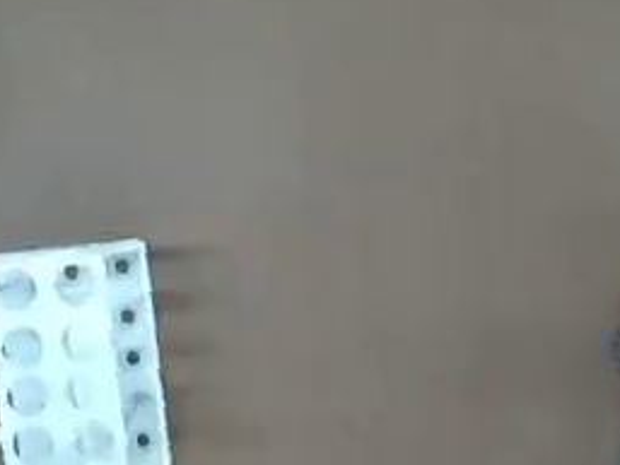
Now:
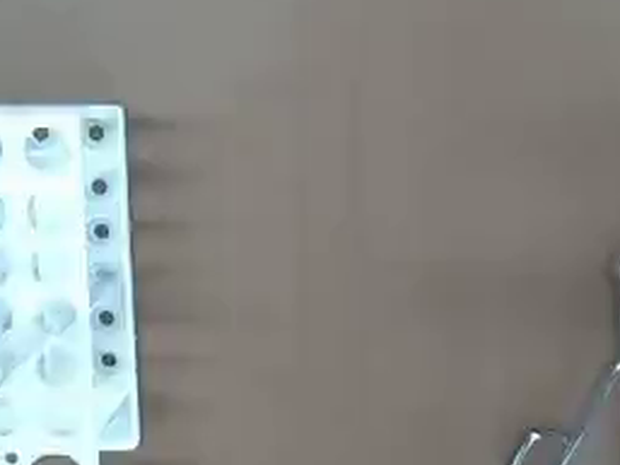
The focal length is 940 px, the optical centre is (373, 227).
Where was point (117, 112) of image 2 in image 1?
[139, 245]
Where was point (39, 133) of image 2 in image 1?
[70, 271]
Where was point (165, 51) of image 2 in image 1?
[179, 186]
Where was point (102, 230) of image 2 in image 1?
[133, 356]
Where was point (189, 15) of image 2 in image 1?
[199, 152]
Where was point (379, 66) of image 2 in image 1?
[377, 180]
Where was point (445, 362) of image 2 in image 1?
[468, 455]
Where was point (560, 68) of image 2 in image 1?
[545, 165]
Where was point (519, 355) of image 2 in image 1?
[539, 441]
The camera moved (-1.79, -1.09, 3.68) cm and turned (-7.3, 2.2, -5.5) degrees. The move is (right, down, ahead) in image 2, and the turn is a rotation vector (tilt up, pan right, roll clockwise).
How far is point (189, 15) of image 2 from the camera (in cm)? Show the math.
In image 1: (199, 152)
Lens distortion: small
With the camera's turn undone = (199, 152) rotated by (7.3, -2.2, 5.5) degrees = (172, 10)
Disparity in x = 172 − 189 = -17 px
Pixels from centre = 172 − 373 = -201 px
Depth = (focal length × move right − pixels from centre × move ahead) ÷ disparity = (940 × (-1.79) − (-201) × 3.68) ÷ (-17) = (-1682.6 − (-739.68)) ÷ (-17) = -942.92 ÷ (-17) = 55.5 cm
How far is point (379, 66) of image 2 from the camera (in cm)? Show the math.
In image 1: (377, 180)
Lens distortion: small
With the camera's turn undone = (377, 180) rotated by (7.3, -2.2, 5.5) degrees = (351, 57)
Disparity in x = 351 − 379 = -28 px
Pixels from centre = 351 − 373 = -22 px
Depth = (focal length × move right − pixels from centre × move ahead) ÷ disparity = (940 × (-1.79) − (-22) × 3.68) ÷ (-28) = (-1682.6 − (-80.96)) ÷ (-28) = -1601.64 ÷ (-28) = 57.2 cm
